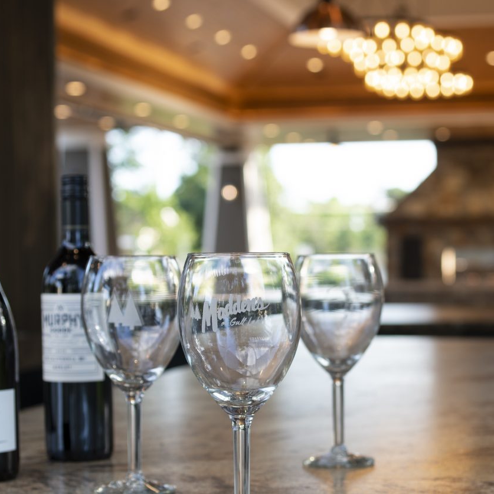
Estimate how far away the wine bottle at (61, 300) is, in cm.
105.4
